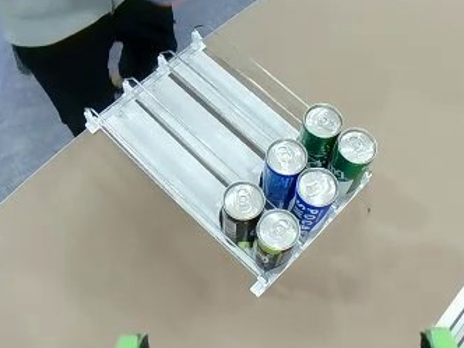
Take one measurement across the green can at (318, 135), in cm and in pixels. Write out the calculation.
True size ≈ 4.5 cm
Endpoints: (301, 130), (334, 141)
Size in the image = sqrt((334 - 301)^2 + (141 - 130)^2) = 35 px
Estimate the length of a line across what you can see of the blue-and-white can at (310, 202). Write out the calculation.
True size ≈ 4.5 cm
Endpoints: (295, 199), (332, 206)
Size in the image = sqrt((332 - 295)^2 + (206 - 199)^2) = 38 px
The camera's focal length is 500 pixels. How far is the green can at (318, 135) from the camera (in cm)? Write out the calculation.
Depth = focal length * true size / size in the image = 500 * 4.5 / 35 = 64.3 cm
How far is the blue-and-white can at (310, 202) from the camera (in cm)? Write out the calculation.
Depth = focal length * true size / size in the image = 500 * 4.5 / 38 = 59.2 cm
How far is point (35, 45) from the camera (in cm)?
81.2
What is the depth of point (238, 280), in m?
0.688
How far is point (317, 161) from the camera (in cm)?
69.8
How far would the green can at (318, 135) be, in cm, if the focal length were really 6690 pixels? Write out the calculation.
Depth = focal length * true size / size in the image = 6690 * 4.5 / 35 = 860.1 cm
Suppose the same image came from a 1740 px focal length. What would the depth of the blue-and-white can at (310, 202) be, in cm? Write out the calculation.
Depth = focal length * true size / size in the image = 1740 * 4.5 / 38 = 206.1 cm
